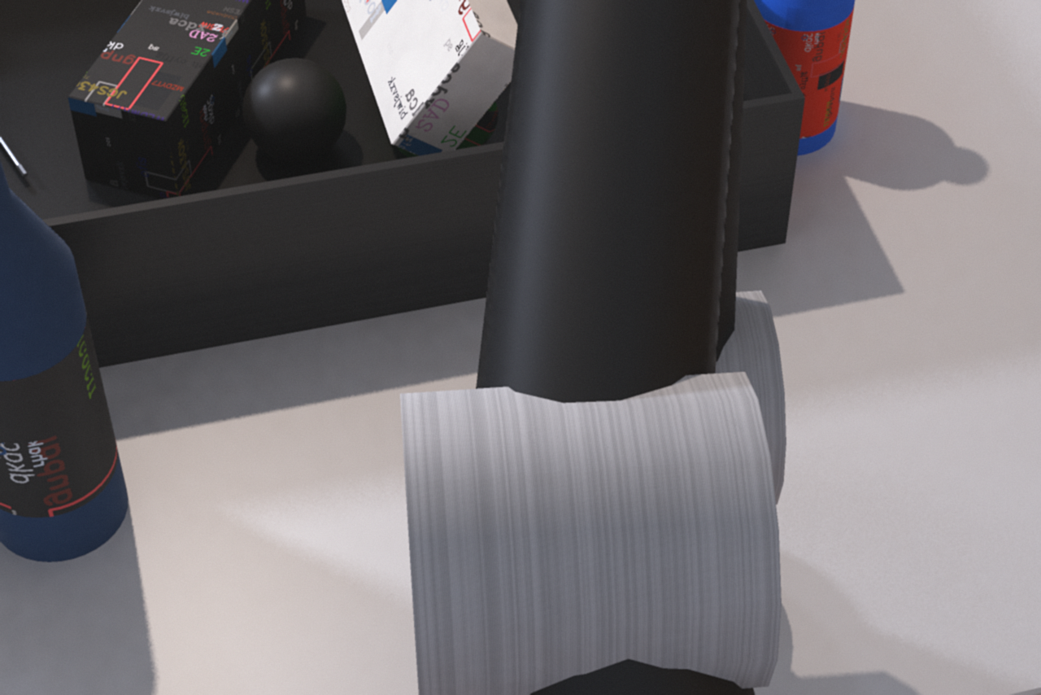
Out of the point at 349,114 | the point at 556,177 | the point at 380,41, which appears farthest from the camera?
the point at 349,114

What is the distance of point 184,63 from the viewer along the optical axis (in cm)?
129.2

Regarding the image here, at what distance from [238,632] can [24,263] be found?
0.24 metres

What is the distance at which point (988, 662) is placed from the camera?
1.08 meters

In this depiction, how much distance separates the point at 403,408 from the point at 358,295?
586mm

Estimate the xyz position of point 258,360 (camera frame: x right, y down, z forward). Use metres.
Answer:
(-0.157, 0.008, 1.222)

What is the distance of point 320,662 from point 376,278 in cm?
25.3

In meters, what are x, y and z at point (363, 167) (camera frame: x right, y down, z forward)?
(-0.089, -0.102, 1.160)

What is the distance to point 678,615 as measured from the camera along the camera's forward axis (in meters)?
0.62

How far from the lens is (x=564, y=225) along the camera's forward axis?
0.67m

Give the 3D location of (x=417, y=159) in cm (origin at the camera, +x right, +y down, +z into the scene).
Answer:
(-5.9, -10.7, 116.4)

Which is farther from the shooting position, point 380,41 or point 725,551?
point 380,41

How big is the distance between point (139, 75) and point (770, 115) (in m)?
0.40

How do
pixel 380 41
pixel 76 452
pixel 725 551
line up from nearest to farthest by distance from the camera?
pixel 725 551 < pixel 76 452 < pixel 380 41

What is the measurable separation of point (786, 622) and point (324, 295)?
33.9 cm

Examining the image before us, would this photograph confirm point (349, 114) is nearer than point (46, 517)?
No

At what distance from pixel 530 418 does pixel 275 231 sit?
0.56 meters

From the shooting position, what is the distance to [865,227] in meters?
1.30

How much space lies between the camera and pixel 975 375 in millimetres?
1214

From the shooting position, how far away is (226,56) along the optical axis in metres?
1.32

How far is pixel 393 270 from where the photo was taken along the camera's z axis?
1219mm

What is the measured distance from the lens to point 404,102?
47.67 inches

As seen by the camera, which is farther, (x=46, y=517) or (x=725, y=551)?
(x=46, y=517)
